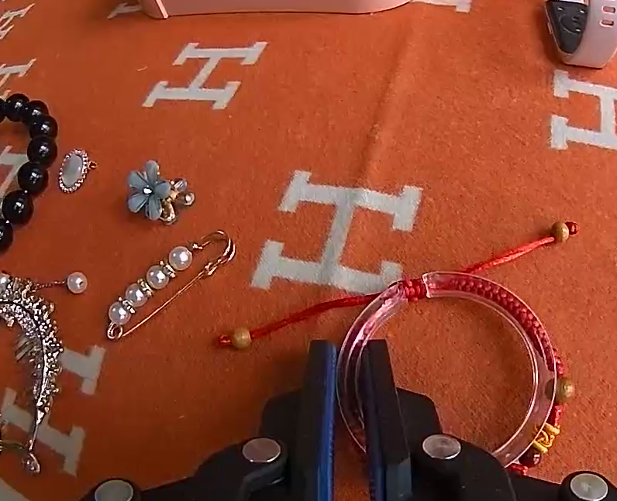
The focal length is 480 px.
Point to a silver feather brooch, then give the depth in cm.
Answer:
(1, 368), 15.7 cm

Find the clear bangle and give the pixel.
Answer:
[540, 352]

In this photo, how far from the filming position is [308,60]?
19.6cm

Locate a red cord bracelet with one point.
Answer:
(486, 286)

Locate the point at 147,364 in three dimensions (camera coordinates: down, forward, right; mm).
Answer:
(37, 145, -52)

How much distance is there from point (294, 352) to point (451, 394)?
46mm

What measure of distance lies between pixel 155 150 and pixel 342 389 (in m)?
0.126

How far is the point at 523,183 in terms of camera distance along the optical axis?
0.147 meters

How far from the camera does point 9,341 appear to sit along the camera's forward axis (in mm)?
161

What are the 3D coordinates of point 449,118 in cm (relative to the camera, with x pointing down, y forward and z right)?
(-4.9, 16.6, 5.2)

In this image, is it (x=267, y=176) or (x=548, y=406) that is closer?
(x=548, y=406)

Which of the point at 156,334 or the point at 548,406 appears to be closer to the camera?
the point at 548,406

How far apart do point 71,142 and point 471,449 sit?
0.213 metres

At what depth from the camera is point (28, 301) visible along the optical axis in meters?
0.163

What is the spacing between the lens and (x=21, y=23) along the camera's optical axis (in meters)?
0.305

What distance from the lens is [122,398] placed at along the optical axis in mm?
141

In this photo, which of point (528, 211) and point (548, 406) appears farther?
point (528, 211)

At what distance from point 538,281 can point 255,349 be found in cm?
8.7

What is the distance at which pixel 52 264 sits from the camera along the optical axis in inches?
6.82

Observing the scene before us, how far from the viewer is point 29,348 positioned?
0.157 meters
